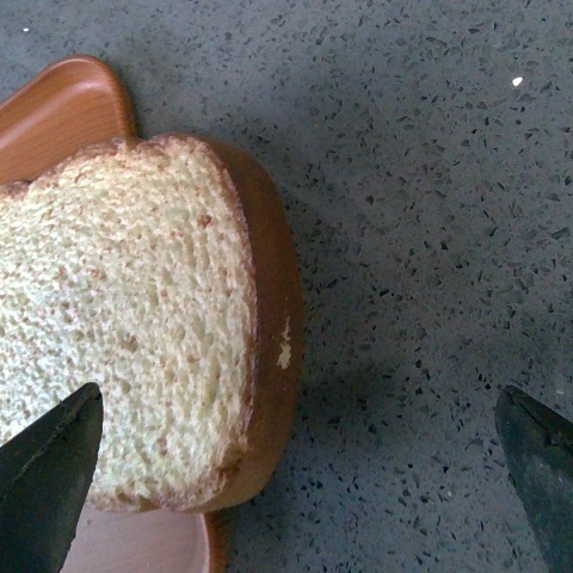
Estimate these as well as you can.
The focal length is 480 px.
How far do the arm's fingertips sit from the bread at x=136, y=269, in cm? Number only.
6
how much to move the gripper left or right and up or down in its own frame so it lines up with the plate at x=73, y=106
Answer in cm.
left by 9, up by 4
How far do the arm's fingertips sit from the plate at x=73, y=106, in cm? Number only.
17
